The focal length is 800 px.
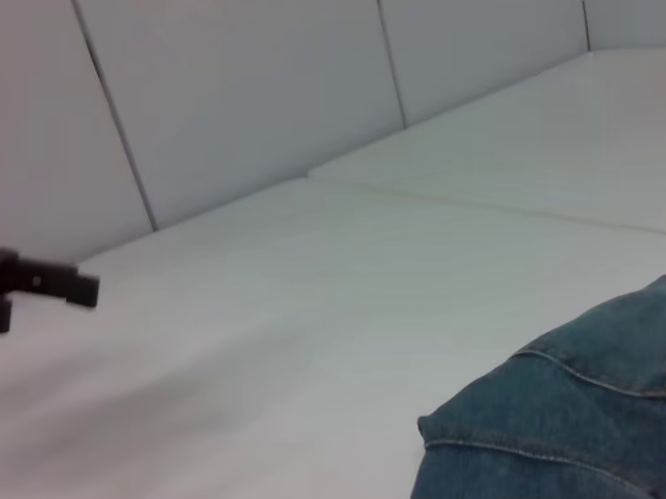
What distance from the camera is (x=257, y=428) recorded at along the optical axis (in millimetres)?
487

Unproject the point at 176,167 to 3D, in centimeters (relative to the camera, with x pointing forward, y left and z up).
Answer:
(94.5, 18.2, 9.6)

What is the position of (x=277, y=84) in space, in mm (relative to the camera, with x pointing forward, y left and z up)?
(995, 69, 206)

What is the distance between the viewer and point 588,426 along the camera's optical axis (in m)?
0.34

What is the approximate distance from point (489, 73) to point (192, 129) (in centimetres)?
48.1

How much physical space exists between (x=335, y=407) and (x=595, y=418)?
0.594 ft

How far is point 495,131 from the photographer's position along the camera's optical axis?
3.256ft

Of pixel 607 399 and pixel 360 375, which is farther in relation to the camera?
pixel 360 375

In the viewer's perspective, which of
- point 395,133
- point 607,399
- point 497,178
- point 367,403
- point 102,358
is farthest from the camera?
point 395,133

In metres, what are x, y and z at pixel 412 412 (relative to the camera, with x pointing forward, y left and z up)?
(0.459, -0.045, -0.093)

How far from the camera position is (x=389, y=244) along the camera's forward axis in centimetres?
71.8

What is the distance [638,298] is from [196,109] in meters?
0.64

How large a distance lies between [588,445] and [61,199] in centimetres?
69.2

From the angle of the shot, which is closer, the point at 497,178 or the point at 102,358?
the point at 102,358

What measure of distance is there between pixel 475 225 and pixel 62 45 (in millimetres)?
475

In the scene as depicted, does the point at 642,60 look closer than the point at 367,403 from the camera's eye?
No

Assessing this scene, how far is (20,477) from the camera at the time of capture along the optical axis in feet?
1.69

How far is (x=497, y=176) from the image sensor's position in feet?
2.71

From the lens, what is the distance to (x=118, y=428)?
0.53 metres

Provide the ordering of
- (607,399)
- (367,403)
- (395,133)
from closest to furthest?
(607,399), (367,403), (395,133)

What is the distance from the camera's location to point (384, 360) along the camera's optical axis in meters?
0.52

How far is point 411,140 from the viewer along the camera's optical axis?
3.431 feet

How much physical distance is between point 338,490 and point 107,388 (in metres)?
0.25
